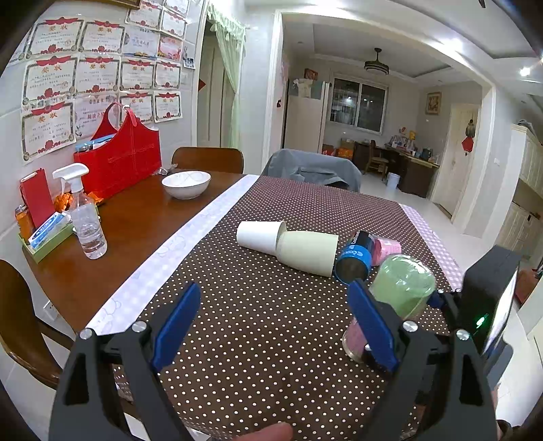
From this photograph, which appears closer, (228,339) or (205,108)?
(228,339)

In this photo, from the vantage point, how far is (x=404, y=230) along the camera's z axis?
56.0 cm

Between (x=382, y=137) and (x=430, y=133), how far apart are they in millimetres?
1290

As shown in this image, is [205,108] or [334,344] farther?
[205,108]

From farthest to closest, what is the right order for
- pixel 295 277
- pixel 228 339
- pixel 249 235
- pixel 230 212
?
pixel 230 212 → pixel 249 235 → pixel 295 277 → pixel 228 339

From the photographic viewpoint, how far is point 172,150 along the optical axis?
4.020 feet

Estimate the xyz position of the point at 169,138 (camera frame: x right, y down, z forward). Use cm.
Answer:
(-67.7, -58.1, 115.2)

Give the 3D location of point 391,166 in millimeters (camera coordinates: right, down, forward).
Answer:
(2550, -1320, 3845)

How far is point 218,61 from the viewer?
1721mm

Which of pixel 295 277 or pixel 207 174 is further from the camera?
pixel 207 174

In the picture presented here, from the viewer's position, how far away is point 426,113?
317.0cm

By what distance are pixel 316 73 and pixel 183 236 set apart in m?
4.208

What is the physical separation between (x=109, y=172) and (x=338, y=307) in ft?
2.732

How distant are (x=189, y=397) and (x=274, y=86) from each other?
8.399 feet

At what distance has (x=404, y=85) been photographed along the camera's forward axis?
3.332 m

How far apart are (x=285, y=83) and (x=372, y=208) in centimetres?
312.1

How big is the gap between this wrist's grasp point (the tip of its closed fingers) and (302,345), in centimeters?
17.6

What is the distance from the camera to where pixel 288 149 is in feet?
3.414

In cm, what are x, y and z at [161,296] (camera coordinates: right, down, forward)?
(-18.2, 11.3, 29.4)

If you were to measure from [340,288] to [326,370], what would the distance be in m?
0.164

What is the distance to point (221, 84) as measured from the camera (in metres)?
1.886

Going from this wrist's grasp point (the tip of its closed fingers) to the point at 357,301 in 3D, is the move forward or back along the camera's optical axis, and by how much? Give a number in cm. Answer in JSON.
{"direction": "back", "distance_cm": 3.1}

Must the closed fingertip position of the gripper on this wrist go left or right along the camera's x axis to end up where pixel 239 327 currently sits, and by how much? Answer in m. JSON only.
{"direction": "left", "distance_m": 0.047}

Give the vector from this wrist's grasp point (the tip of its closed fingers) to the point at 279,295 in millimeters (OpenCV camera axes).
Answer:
(10, 77, 198)

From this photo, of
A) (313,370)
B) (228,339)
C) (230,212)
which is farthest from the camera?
(230,212)

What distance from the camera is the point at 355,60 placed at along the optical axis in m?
3.204

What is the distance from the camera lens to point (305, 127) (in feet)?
11.403
